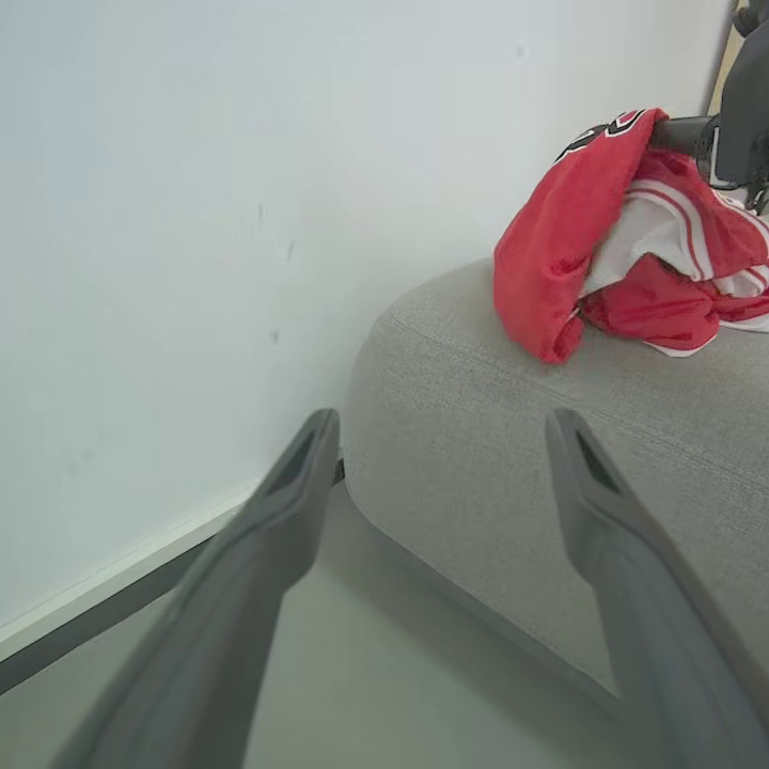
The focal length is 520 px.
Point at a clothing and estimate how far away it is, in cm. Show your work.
Location: (621, 206)
Edge pixels: (630, 112), (644, 341)
Span in the image = sqrt((644 - 630)**2 + (341 - 112)**2) = 229 px
Real span ~ 15.5 cm
Depth = focal length * real span / span in the image = 520 * 15.5 / 229 = 35.2 cm
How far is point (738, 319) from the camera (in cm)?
41.8
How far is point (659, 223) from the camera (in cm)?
34.9
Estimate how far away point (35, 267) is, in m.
0.343
